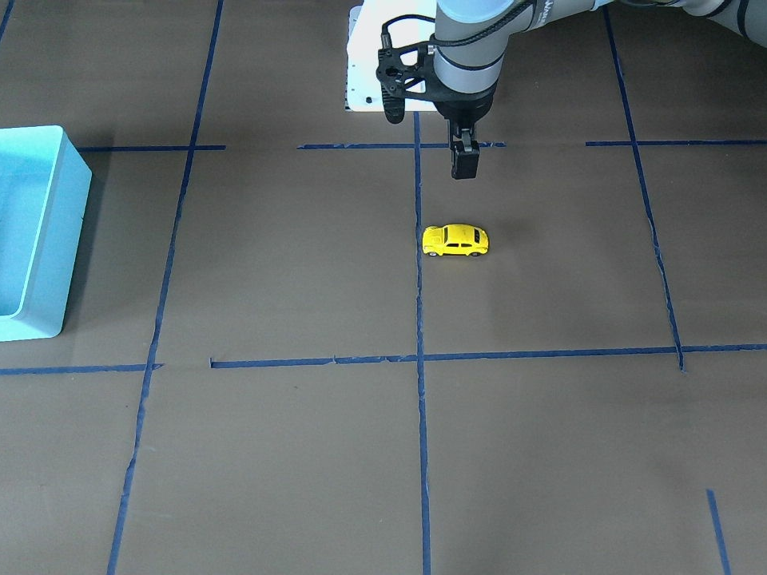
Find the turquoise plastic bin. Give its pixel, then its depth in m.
(17, 199), 0.911 m
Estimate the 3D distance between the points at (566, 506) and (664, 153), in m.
0.648
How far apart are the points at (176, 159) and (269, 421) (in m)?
0.503
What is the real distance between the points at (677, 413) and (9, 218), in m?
1.092
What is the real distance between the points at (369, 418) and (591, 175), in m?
0.568
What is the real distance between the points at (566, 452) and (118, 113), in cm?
96.9
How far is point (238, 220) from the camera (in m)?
0.917
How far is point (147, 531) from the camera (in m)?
0.724
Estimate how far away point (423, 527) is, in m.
0.737
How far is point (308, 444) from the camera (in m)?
0.777
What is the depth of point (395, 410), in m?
0.804
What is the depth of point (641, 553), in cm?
73.7
